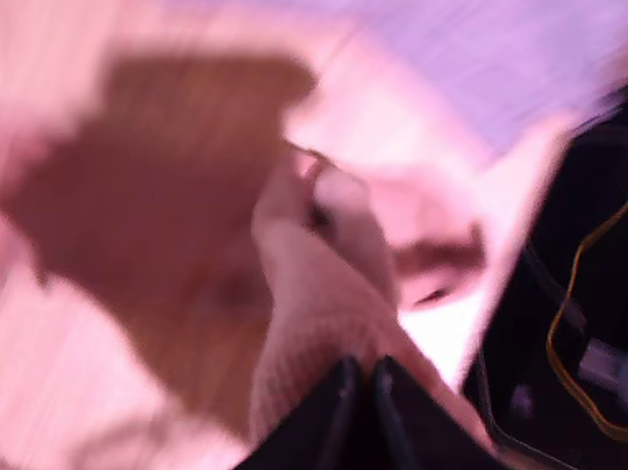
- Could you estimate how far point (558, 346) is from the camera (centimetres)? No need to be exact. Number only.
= 87
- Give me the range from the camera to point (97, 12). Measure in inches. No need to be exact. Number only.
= 13
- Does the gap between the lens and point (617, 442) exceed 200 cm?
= no
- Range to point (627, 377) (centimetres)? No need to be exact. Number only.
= 81
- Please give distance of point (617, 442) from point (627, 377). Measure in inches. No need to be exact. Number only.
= 4
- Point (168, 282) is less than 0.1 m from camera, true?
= no
